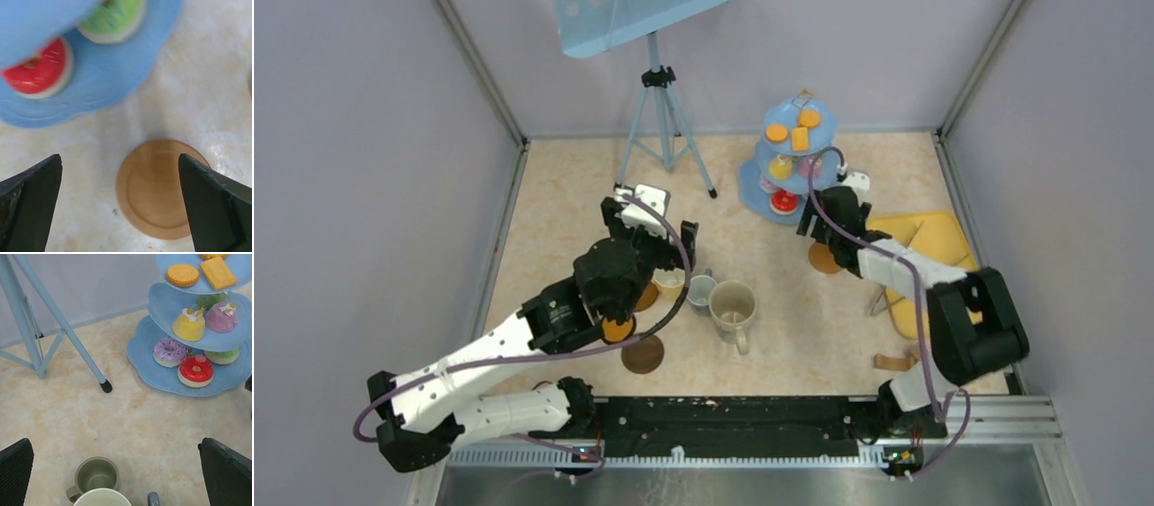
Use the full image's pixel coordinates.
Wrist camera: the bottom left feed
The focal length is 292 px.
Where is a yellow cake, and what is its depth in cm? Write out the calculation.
Position in the image: (188, 323)
Edge pixels: (189, 308), (189, 341)
Apparent size = 341 - 308 = 33 px
True size ≈ 5.3 cm
Depth = focal length * true size / apparent size = 292 * 5.3 / 33 = 46.9 cm
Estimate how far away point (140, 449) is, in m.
0.508
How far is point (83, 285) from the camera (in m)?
0.659
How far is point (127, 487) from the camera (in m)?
0.471
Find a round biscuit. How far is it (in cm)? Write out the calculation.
Position in the image: (182, 275)
Edge pixels: (166, 275), (199, 275)
Apparent size = 199 - 166 = 33 px
True size ≈ 4.9 cm
Depth = focal length * true size / apparent size = 292 * 4.9 / 33 = 43.4 cm
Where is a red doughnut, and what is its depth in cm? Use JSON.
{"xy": [196, 370], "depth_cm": 56.6}
